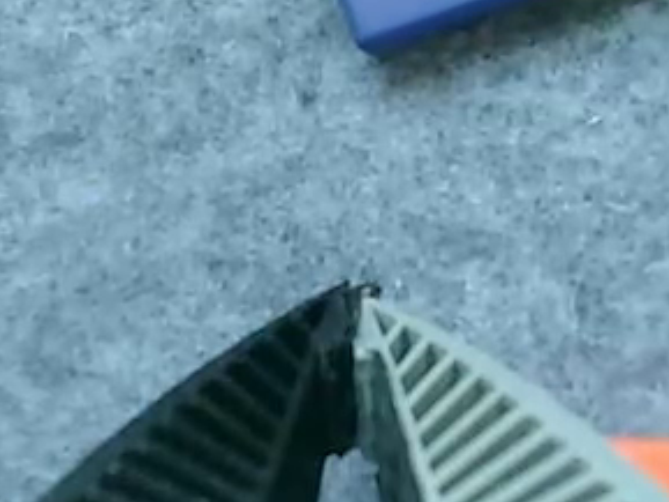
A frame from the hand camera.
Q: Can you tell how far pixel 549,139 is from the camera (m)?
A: Approximately 0.128 metres
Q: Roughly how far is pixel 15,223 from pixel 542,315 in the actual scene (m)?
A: Approximately 0.070 metres
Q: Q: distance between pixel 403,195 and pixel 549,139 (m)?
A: Approximately 0.020 metres
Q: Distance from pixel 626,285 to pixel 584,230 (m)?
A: Approximately 0.008 metres
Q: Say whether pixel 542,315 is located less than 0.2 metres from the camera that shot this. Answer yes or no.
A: Yes
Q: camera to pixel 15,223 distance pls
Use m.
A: Approximately 0.142 metres
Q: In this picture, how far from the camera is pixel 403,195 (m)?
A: Approximately 0.132 metres
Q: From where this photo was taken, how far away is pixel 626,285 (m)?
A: Approximately 0.127 metres
